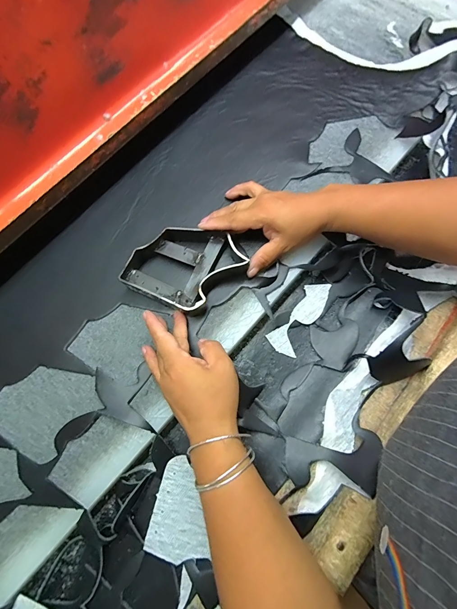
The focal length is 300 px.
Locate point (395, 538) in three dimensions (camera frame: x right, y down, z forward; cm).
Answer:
(10.5, 14.8, 18.8)

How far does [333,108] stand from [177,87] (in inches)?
9.25

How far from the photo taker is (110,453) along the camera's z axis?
333 mm

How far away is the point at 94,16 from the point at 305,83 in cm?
31.9

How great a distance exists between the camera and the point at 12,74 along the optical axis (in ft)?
0.89

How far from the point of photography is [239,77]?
0.47m

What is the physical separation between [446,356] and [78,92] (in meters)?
0.51

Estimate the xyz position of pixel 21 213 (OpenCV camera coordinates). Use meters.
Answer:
(-0.238, -0.105, 0.342)

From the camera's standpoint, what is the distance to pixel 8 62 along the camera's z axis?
265 mm

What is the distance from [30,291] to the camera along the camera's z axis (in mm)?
420

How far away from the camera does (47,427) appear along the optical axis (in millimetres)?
342

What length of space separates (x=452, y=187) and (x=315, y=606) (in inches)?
15.77

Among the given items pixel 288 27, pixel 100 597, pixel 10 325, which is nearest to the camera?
pixel 100 597

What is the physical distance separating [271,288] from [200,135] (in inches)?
10.31

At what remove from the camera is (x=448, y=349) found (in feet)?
1.14

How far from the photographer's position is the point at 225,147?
0.44 metres

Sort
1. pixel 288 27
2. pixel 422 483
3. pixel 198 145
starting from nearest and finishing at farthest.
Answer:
pixel 422 483
pixel 198 145
pixel 288 27

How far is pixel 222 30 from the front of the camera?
40.5 cm

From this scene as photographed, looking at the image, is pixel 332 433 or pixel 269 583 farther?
pixel 332 433

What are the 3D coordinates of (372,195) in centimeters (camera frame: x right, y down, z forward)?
(16.2, -12.2, 33.4)

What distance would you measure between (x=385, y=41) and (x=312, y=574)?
2.401ft

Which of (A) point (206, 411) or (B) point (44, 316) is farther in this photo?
(B) point (44, 316)
